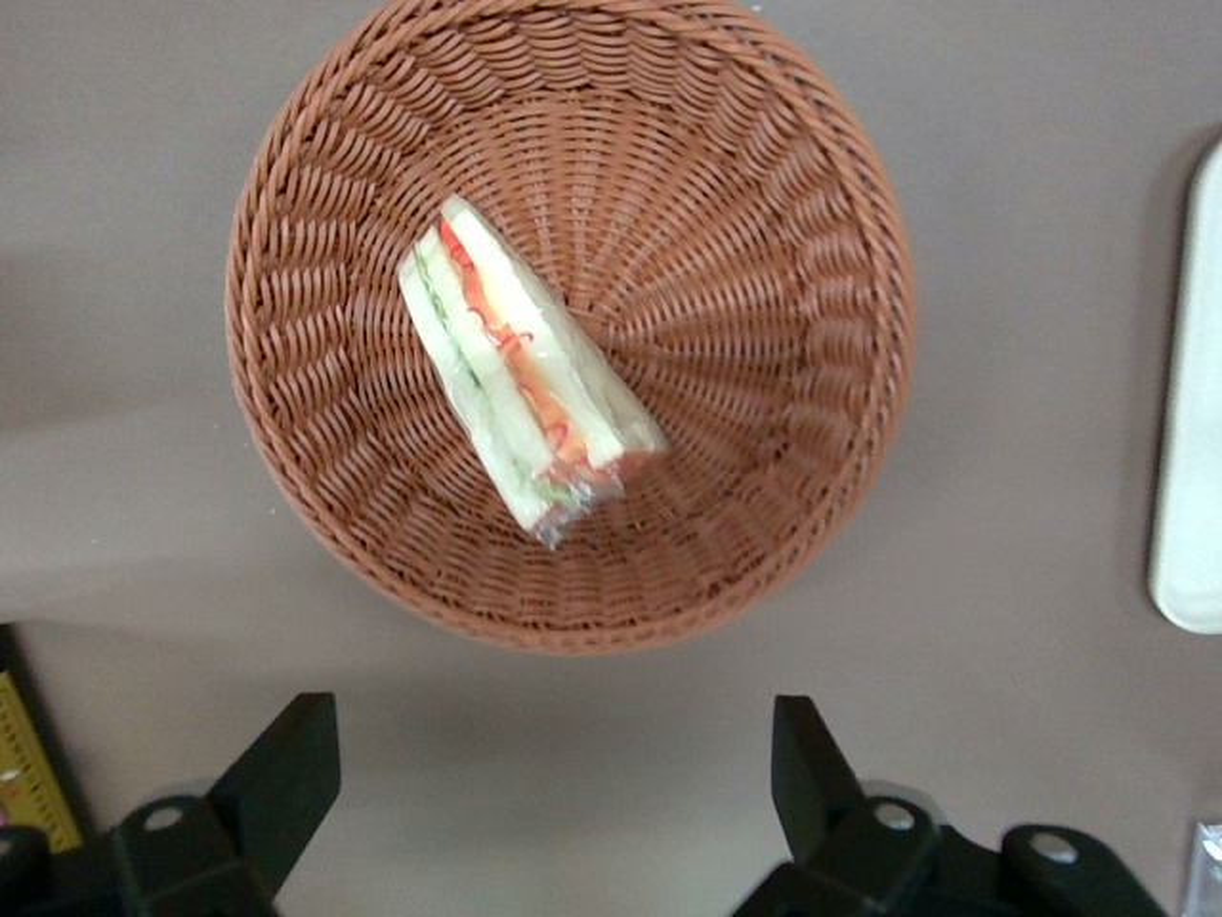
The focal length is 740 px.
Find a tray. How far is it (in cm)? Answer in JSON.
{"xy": [1192, 423], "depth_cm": 37.6}
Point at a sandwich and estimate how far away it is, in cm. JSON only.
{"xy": [520, 367], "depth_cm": 27.3}
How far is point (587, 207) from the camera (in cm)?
33.5
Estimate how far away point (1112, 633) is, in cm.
41.9
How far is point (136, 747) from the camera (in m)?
0.452
